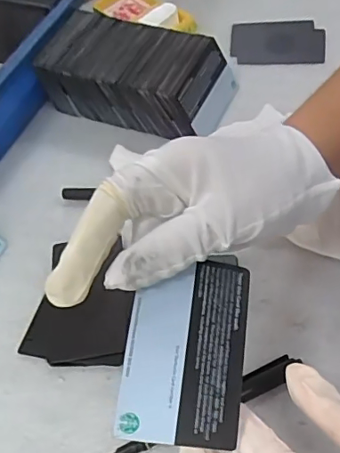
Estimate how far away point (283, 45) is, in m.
0.518
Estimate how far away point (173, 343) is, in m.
0.227
